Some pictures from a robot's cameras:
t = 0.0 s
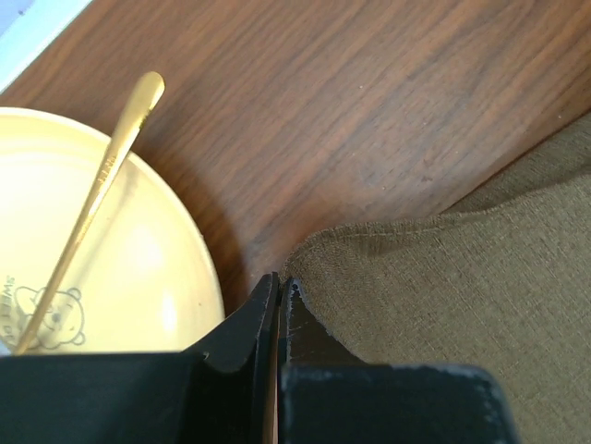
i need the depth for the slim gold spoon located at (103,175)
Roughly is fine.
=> 155 millimeters
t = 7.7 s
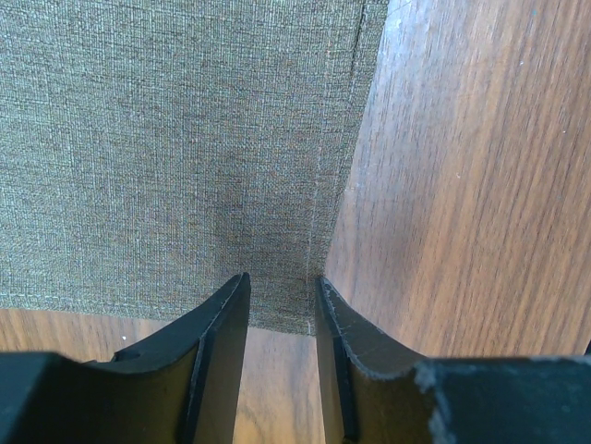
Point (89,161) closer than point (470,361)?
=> no
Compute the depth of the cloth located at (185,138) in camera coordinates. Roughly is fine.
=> 137 millimeters
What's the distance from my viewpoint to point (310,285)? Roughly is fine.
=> 164 millimeters
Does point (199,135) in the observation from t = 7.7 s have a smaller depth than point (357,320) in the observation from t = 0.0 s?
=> yes
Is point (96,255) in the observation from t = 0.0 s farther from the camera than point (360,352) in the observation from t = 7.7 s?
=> yes
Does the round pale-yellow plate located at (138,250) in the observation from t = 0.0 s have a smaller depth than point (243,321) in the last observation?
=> no
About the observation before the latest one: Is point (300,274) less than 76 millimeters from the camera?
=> no
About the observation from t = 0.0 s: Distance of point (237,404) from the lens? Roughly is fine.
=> 49 millimeters
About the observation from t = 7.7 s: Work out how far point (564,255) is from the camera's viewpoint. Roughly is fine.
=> 168 millimeters
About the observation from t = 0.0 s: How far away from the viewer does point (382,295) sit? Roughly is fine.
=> 176 millimeters
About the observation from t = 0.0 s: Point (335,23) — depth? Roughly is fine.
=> 176 millimeters
